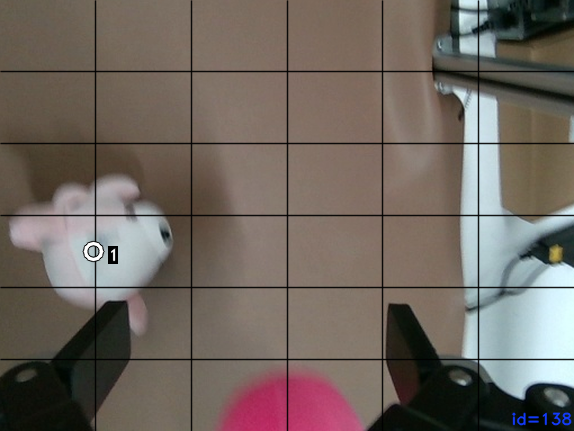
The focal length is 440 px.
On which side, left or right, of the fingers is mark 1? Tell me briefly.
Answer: To center on mark 1, the arm must translate left.
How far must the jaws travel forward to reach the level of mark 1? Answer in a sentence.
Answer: The forward distance from the fingertips along the tool axis to mark 1 is 227 mm.
